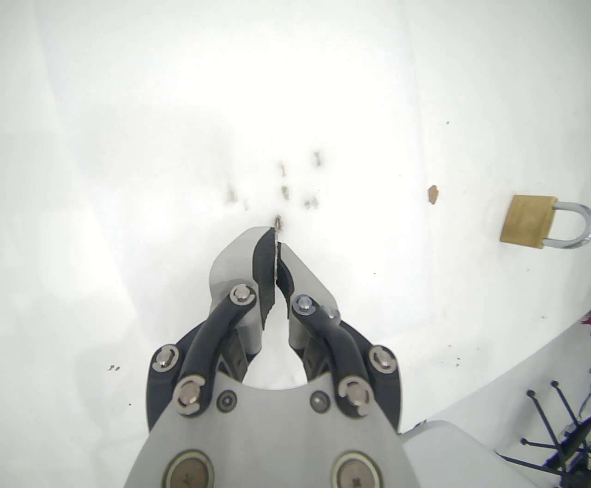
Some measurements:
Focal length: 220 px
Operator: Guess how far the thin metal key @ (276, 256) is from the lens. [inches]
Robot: 4.6 in
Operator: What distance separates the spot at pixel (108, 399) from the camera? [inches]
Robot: 5.2 in
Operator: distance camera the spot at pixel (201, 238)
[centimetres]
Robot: 12.6 cm
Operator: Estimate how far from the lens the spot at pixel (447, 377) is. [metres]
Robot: 0.219 m
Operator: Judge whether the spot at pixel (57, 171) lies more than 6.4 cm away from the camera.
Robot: yes
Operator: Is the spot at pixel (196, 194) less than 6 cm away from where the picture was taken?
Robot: no
